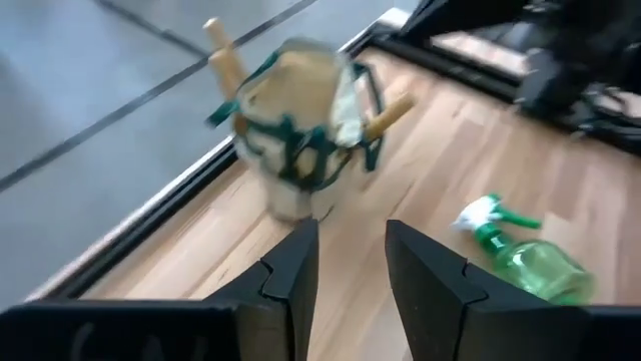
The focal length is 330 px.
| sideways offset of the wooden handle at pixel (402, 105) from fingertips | right: 2.7in |
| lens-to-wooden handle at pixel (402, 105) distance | 12.6in |
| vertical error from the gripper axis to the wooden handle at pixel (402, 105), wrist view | up: 0.7in |
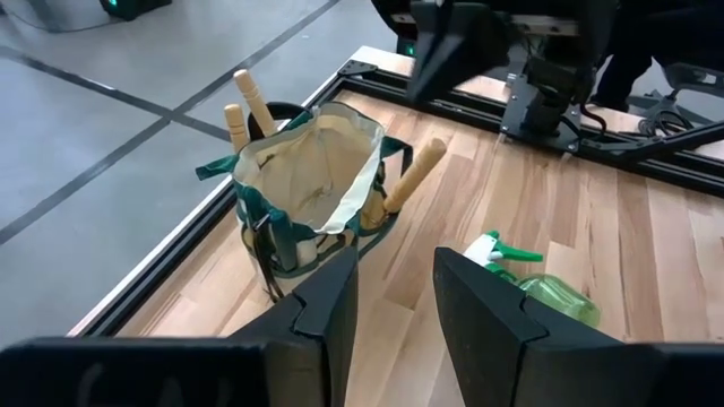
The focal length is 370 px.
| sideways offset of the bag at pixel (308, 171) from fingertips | left: 3.3in |
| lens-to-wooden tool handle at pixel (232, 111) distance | 14.3in |
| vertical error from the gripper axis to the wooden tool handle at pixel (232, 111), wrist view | up: 0.8in |
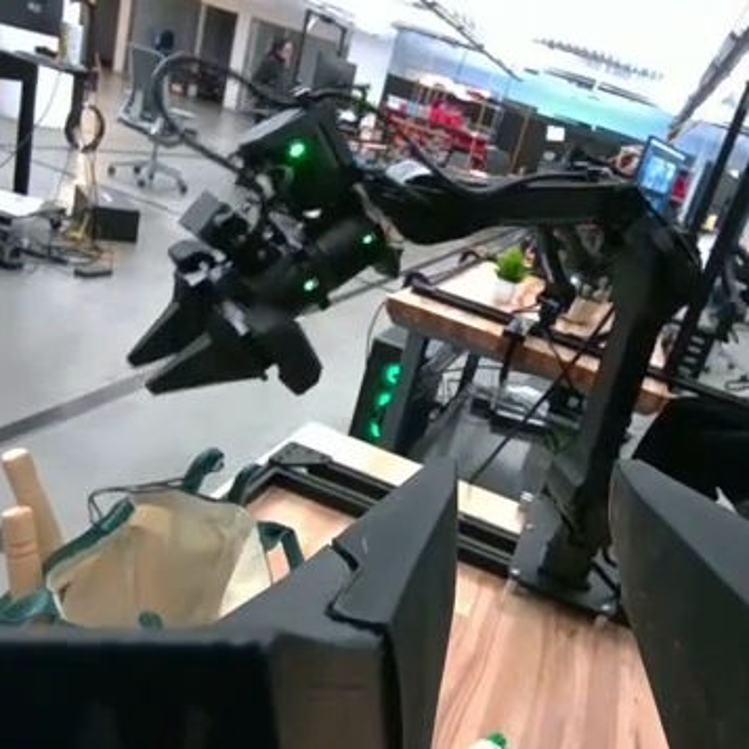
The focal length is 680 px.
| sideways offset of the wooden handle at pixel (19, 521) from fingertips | left: 11.2in |
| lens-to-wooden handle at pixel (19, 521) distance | 15.9in |
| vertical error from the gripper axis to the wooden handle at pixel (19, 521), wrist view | down: 6.3in |
